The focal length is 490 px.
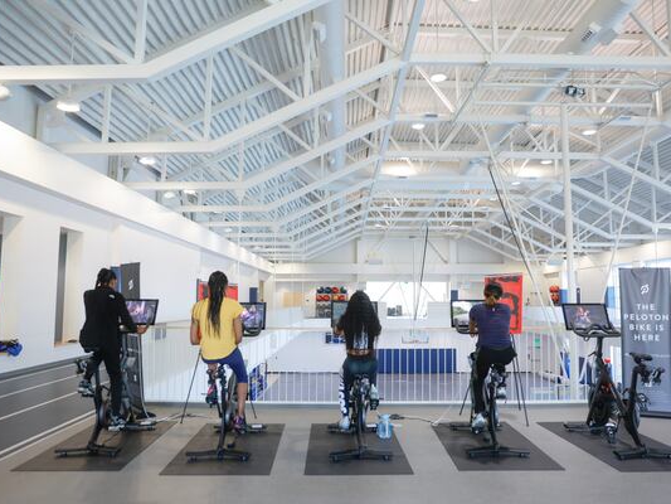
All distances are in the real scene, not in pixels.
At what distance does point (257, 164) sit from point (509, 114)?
648cm

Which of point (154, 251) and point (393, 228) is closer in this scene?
point (154, 251)

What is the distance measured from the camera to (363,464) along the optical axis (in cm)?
377

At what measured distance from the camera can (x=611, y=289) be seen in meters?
19.3

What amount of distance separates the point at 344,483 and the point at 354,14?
6.40 meters

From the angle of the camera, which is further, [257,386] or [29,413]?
[257,386]

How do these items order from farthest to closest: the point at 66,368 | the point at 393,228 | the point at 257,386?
the point at 393,228
the point at 257,386
the point at 66,368

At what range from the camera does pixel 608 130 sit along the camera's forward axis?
11538mm

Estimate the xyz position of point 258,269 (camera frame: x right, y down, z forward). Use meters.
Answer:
(-3.55, 0.79, 22.56)

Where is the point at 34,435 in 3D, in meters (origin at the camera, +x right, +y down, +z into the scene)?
(-2.70, 1.64, 4.40)

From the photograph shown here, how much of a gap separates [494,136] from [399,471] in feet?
24.8

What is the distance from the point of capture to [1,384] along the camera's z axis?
6.27 meters

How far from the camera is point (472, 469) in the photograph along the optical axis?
3.67m

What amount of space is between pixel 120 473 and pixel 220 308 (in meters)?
1.39

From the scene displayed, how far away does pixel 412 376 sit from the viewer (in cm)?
2000

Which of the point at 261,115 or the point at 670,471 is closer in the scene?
the point at 670,471

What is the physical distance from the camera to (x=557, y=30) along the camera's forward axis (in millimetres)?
7737

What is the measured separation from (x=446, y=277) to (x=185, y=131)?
20302 mm

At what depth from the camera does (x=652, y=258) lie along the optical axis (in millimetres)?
17415

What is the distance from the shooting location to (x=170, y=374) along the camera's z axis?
6358 millimetres

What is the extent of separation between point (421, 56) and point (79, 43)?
4251 millimetres

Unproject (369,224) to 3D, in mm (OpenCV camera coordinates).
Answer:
(1670, -1326, 23756)

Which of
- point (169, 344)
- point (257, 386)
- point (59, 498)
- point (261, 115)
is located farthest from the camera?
point (257, 386)
